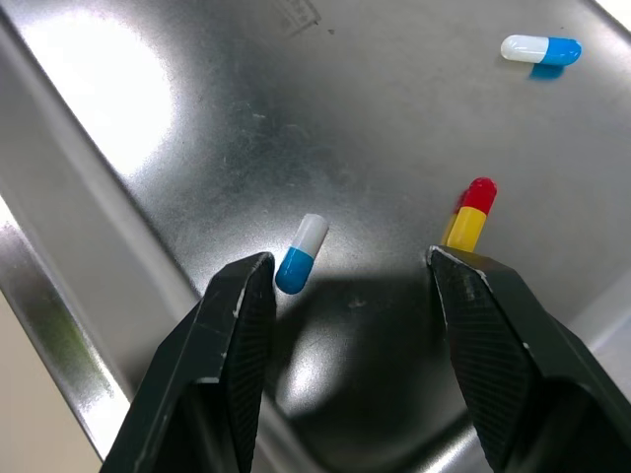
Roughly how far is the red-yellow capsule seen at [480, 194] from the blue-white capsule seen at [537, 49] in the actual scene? 2.0 in.
